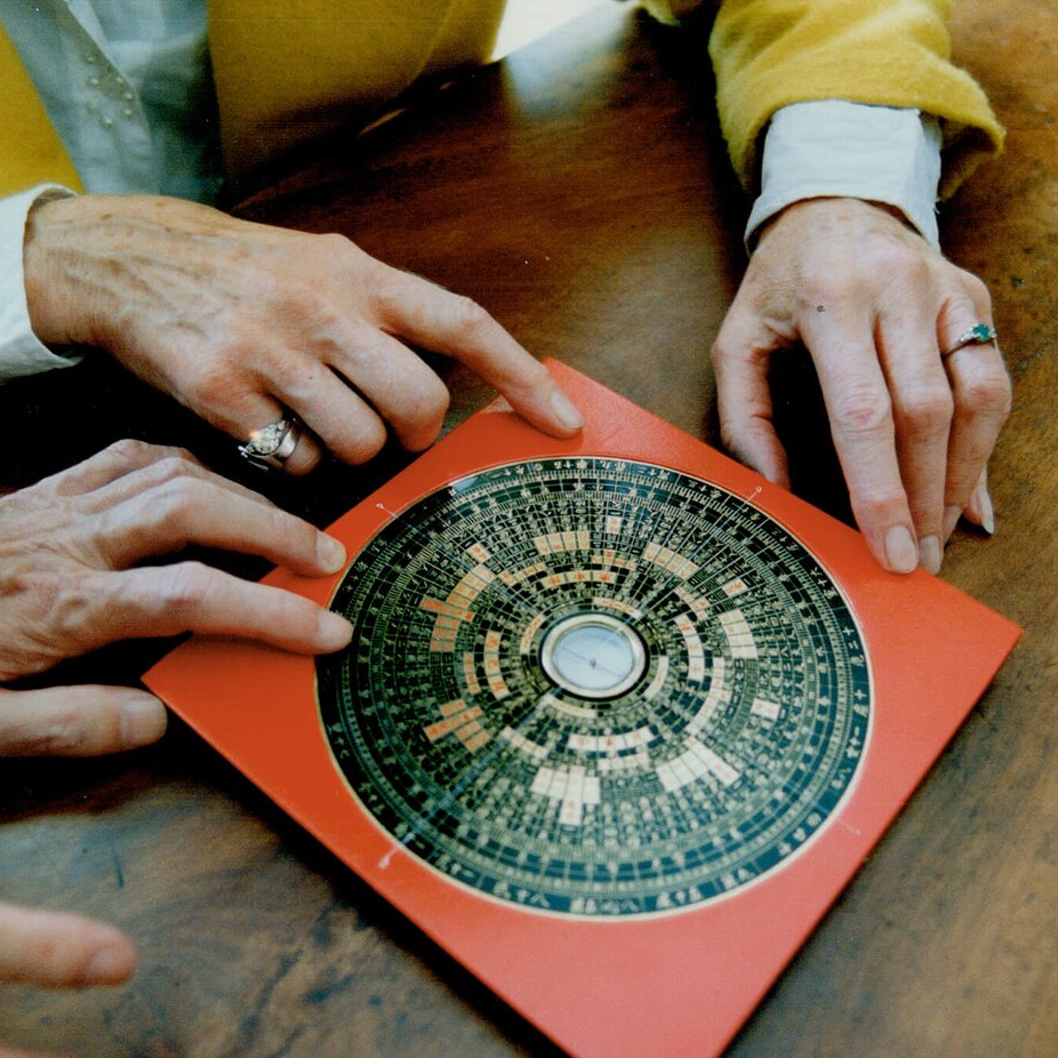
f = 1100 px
Question: Measure how far the compass center disc at pixel (594, 656) and the feng shui compass at pixel (600, 720) are from each other.
Options: 0.047m | 0.022m
Answer: 0.022m

Question: What distance is the compass center disc from the camera at?
Options: 0.153m | 0.326m | 0.694m
Answer: 0.326m

Question: As seen in the photo, which lies farther from the camera: the spot at (814, 788) or the spot at (263, 0)?
Options: the spot at (814, 788) | the spot at (263, 0)
Answer: the spot at (263, 0)

Question: How far is the spot at (159, 740) located from the luopan compass dial at pixel (594, 686)?
Options: 0.130m | 0.078m | 0.047m | 0.216m
Answer: 0.130m

Question: If I drew a straight line from the spot at (311, 667) to the spot at (814, 788), how long would it be?
Options: 0.551m | 0.145m | 0.282m
Answer: 0.145m

Question: distance camera the luopan compass dial
Options: 0.319m | 0.154m
Answer: 0.319m

Question: Tell me the distance from the viewpoint to the feng shui compass at pixel (600, 720).
Options: 0.111m | 0.157m | 0.312m | 0.221m
Answer: 0.312m

Question: How far from the camera would you say the spot at (159, 740) is?
Options: 1.201m | 0.628m | 2.297m | 0.329m
Answer: 0.329m

